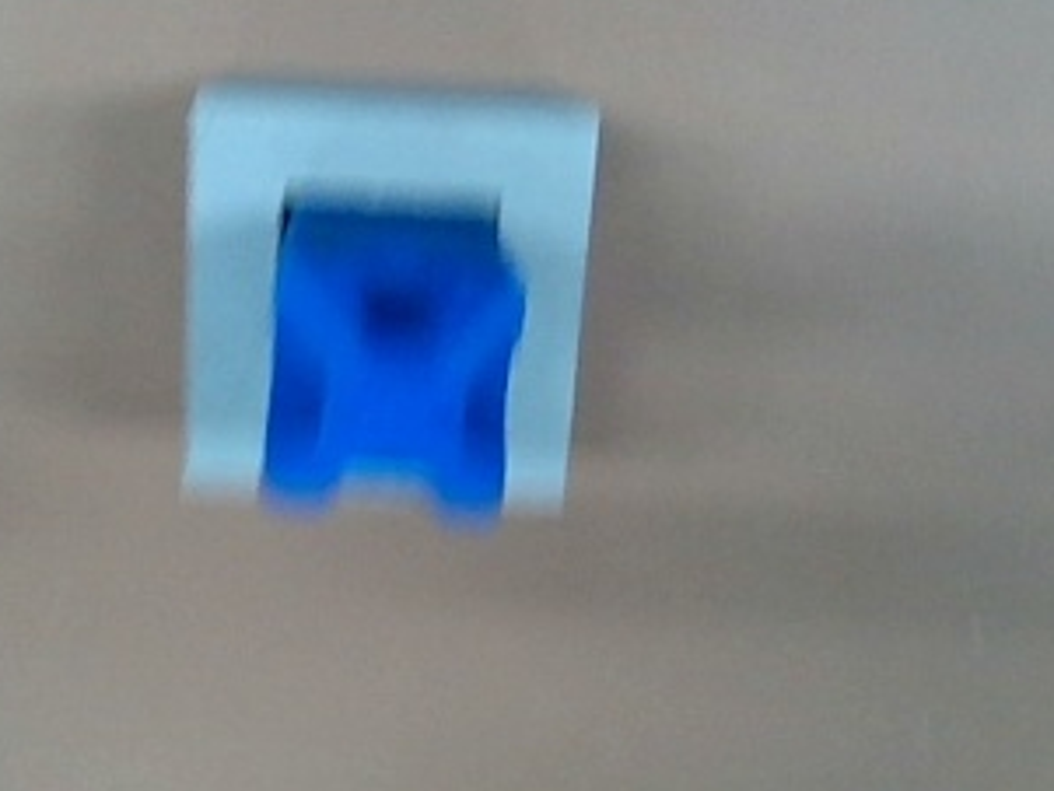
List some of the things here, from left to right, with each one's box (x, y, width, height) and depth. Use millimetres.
light blue square block: [182, 80, 417, 431]; 305 mm
blue plastic block: [263, 203, 262, 315]; 294 mm

